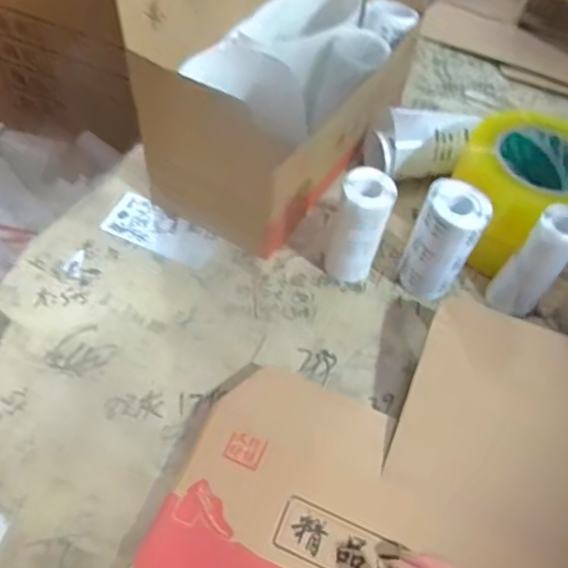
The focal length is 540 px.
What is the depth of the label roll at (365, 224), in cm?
43.3
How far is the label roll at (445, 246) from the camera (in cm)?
43.1
